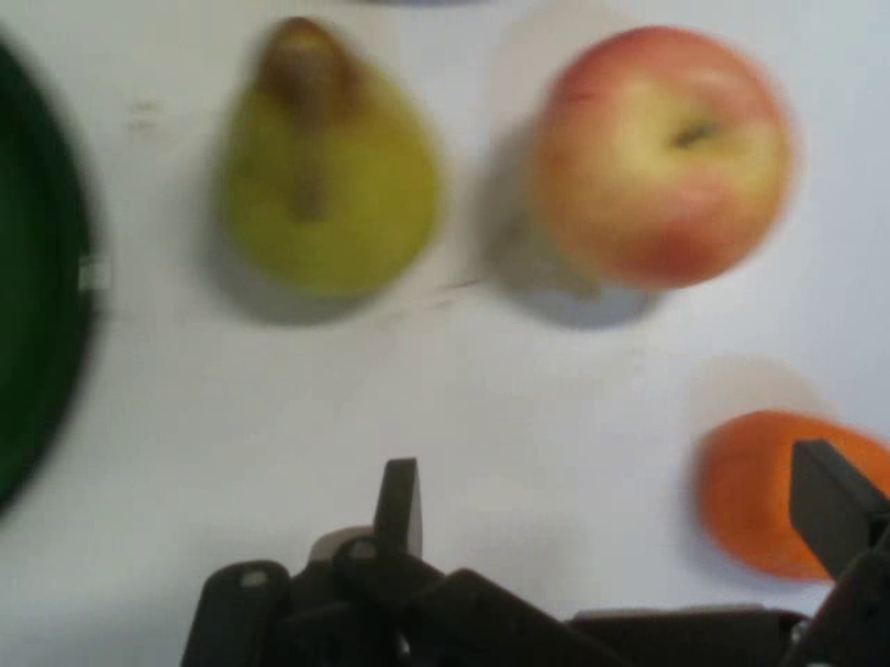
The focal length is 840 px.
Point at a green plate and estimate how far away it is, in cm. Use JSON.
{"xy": [47, 299], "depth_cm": 27.7}
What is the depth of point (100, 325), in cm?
29.0
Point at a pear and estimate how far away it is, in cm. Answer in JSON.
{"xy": [331, 184], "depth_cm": 23.1}
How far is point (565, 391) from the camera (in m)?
0.306
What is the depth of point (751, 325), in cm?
31.6
